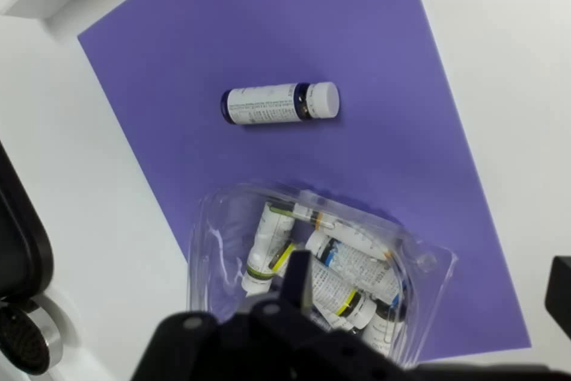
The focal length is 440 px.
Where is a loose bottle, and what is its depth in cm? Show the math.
Pixel: (266, 103)
Edges: (221, 107), (340, 100)
Size in pixels = √((340 - 221)² + (107 - 100)²) = 119 px
Actual size ≈ 8.2 cm
Depth = focal length · actual size / size in pixels = 440 · 8.2 / 119 = 30.3 cm
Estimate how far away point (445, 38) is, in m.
0.26
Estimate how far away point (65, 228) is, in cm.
44.0
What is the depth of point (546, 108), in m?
0.25
